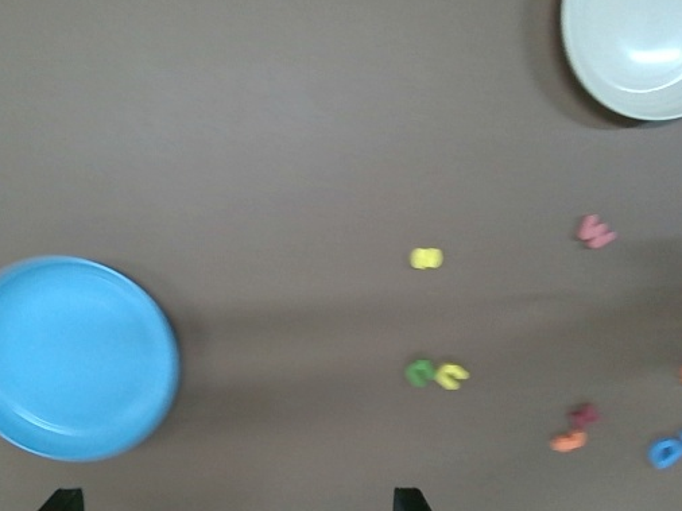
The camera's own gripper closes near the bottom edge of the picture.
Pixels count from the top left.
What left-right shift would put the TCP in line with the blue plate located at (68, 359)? 19 cm left
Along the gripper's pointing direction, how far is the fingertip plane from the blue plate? 34 cm
